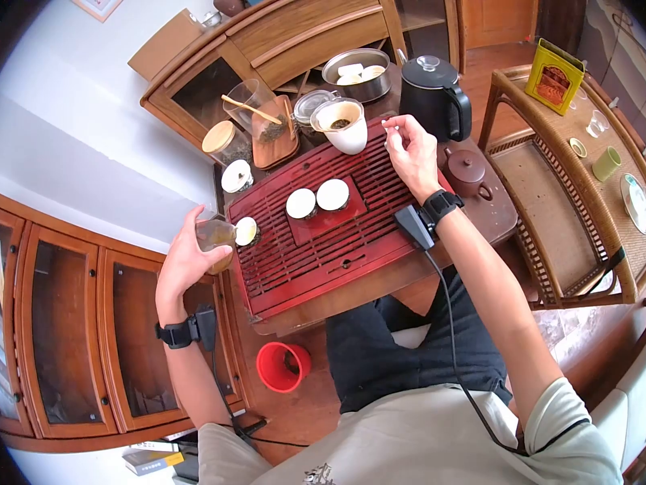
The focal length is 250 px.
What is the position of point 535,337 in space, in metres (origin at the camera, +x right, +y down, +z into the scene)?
(0.254, 0.111, 0.199)

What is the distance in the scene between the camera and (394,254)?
376 millimetres

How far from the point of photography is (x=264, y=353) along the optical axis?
96.2 centimetres

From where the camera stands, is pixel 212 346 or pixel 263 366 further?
pixel 263 366

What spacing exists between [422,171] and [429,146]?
0.122 ft

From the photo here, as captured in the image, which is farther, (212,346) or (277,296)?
(277,296)

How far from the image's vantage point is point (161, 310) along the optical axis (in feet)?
0.91

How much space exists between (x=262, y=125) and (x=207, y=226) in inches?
13.51

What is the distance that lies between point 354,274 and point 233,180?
0.38 m

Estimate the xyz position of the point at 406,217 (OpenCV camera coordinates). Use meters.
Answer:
(0.118, -0.036, 0.338)

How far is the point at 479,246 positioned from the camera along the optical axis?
0.29m

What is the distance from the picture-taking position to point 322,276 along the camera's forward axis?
0.41 meters

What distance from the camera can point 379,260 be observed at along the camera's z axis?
385 millimetres

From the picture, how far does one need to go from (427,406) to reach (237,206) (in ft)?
1.76

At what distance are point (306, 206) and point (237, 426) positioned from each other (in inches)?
47.40

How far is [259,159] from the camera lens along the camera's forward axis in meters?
0.58

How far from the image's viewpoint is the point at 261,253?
0.47 meters

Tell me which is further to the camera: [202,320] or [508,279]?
[202,320]

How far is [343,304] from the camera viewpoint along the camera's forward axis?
439mm

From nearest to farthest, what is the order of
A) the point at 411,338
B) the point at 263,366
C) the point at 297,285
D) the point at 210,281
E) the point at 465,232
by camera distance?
the point at 465,232 → the point at 297,285 → the point at 411,338 → the point at 263,366 → the point at 210,281

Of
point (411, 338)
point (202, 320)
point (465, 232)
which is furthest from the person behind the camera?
point (411, 338)

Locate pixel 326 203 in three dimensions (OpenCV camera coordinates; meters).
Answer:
(0.006, -0.062, 0.393)

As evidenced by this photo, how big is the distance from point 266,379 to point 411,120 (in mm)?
1032
